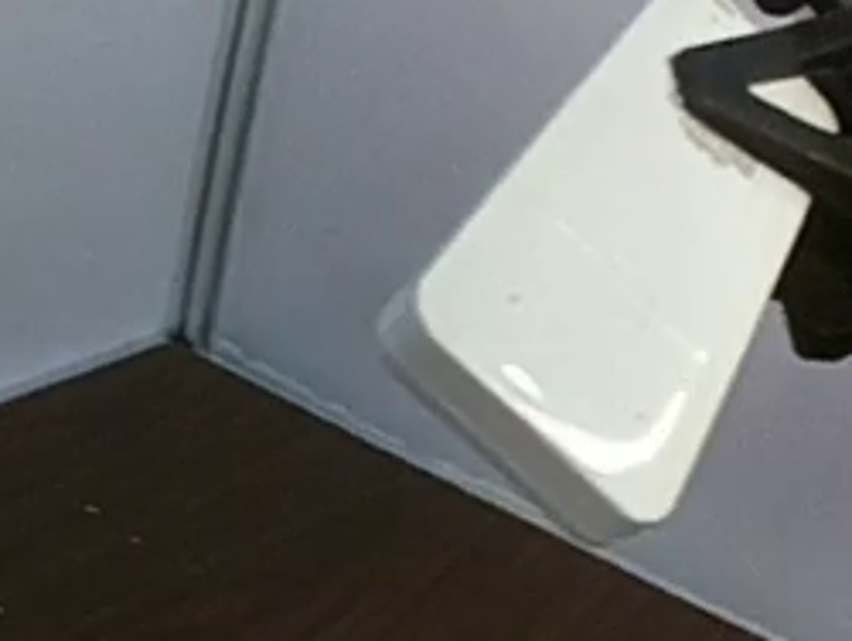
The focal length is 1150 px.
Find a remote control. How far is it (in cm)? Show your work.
Pixel: (598, 274)
Edges: (521, 154), (748, 350)
Apparent span = sqrt((748 - 521)^2 + (350 - 154)^2) = 300 px
Actual span: about 5.4 cm
Distance from the camera = focal length * actual span / apparent span = 1150 * 5.4 / 300 = 20.7 cm
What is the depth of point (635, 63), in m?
0.222
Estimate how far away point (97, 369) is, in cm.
81.2
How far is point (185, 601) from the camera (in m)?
0.601
